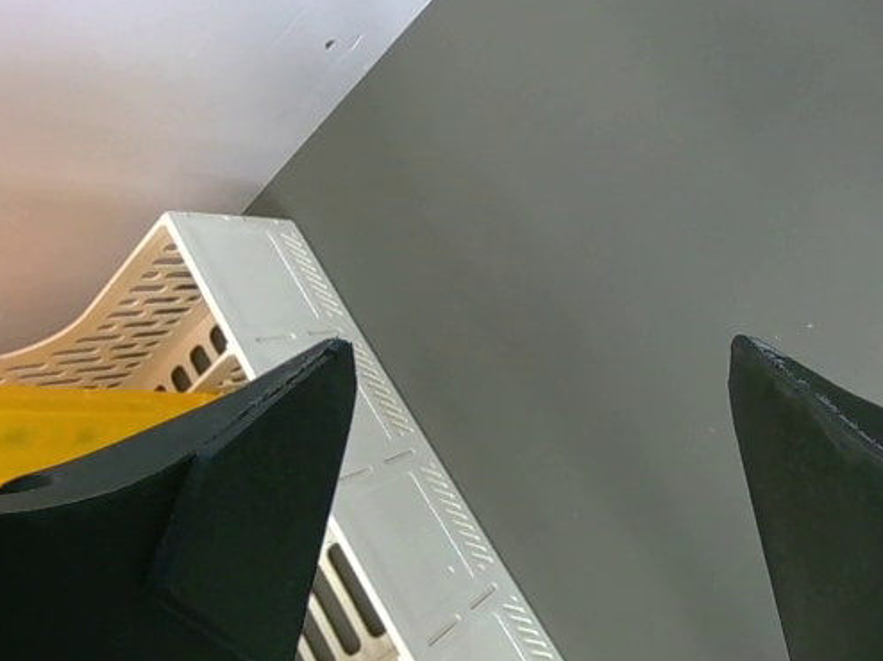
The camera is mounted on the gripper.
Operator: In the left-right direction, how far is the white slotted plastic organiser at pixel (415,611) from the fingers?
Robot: left by 5.3 cm
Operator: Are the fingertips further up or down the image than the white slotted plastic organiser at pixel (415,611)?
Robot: up
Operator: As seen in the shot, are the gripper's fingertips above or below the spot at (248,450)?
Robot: above
